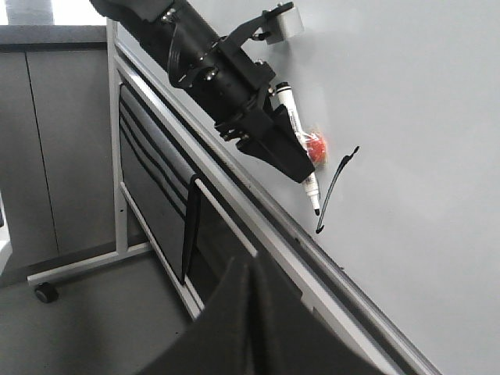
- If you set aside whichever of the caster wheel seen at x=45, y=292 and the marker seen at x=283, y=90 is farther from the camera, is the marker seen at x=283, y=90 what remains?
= yes
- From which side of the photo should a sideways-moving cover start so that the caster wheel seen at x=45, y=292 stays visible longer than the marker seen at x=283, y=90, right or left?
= right
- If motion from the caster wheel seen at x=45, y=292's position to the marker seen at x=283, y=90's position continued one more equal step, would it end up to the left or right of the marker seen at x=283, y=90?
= right
